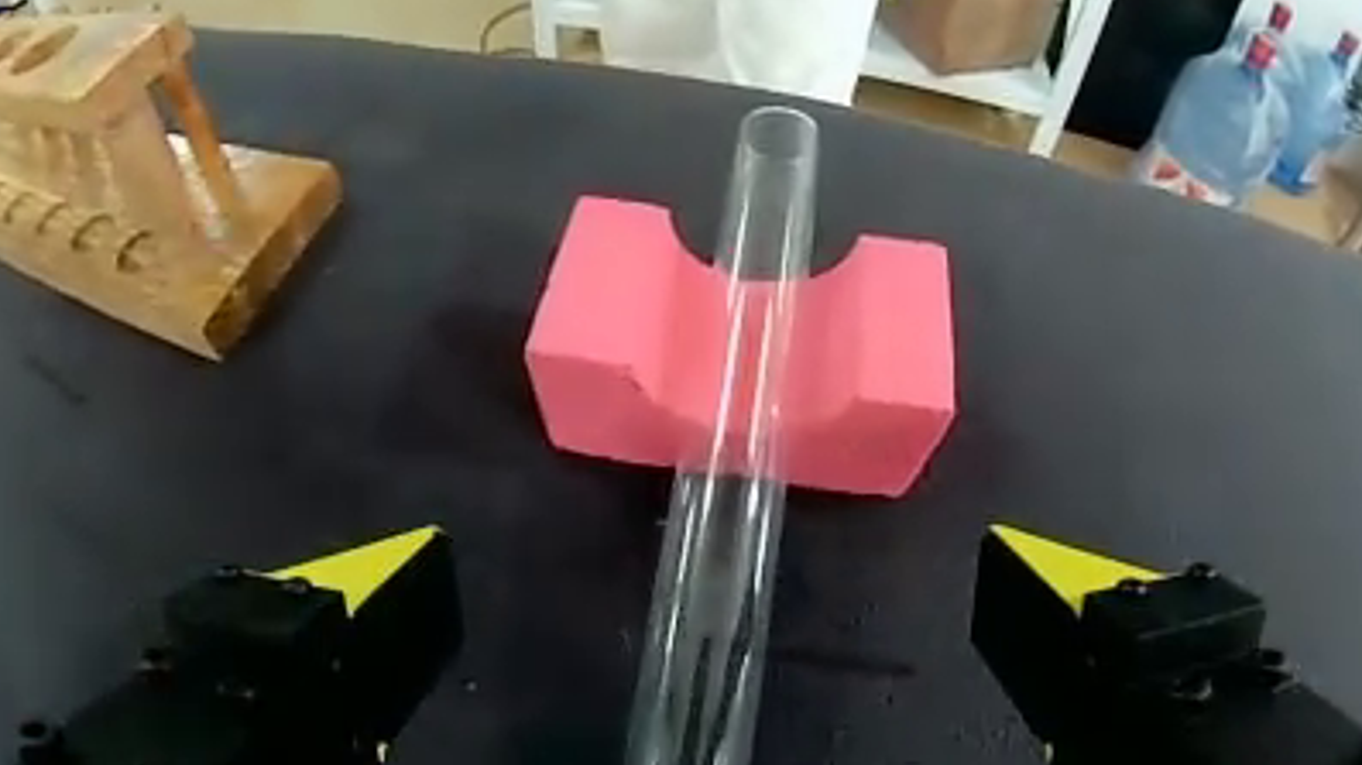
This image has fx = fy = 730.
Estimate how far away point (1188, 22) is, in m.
1.310
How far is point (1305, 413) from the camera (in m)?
0.177
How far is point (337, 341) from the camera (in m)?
0.166
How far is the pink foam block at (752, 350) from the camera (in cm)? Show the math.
Actual size: about 7.8 cm
Opposite edges: (532, 321), (954, 377)
Size in the image = sqrt((954 - 532)^2 + (377 - 321)^2) = 426 px
Distance = focal length * actual size / size in the image = 730 * 7.8 / 426 = 13.4 cm
